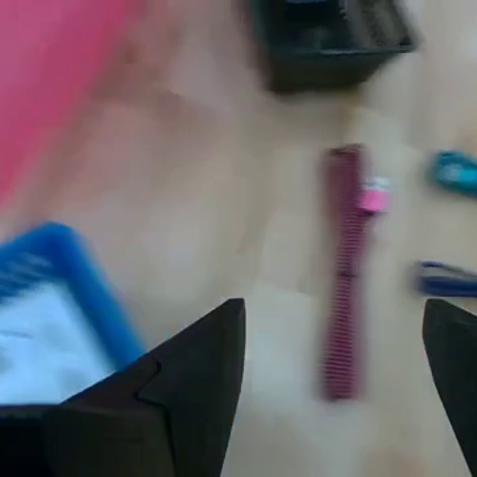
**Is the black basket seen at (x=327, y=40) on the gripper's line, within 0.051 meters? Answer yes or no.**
no

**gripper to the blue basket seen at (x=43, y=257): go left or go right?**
left

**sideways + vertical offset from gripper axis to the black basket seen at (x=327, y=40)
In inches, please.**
0.5 inches to the right and 3.5 inches up

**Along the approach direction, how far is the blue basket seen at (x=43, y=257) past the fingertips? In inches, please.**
roughly 3.2 inches

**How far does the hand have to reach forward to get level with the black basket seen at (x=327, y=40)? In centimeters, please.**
roughly 27.5 centimeters

